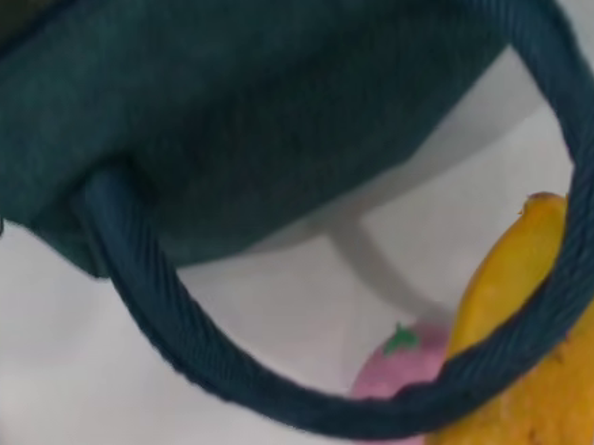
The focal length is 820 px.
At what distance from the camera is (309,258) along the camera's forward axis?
1.195 ft

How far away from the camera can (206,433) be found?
375mm

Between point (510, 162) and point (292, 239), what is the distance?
0.100 meters

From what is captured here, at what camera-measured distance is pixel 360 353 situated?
349 mm

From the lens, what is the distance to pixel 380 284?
355 mm

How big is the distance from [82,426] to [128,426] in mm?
23

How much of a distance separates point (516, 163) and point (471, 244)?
0.041m

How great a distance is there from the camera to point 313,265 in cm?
36.3

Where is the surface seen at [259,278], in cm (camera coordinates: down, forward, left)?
(2.5, 36.8, 1.7)

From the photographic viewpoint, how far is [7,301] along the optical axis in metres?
0.407

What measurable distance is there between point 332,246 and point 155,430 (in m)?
0.119

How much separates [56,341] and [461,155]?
21.0cm

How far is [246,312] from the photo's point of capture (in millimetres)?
365

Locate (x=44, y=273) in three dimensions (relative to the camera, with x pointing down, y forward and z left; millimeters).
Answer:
(25, 404, 125)

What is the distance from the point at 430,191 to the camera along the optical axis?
1.181 ft

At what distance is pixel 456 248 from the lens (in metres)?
0.351

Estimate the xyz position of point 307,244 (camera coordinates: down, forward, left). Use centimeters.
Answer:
(1.0, 36.6, -0.5)
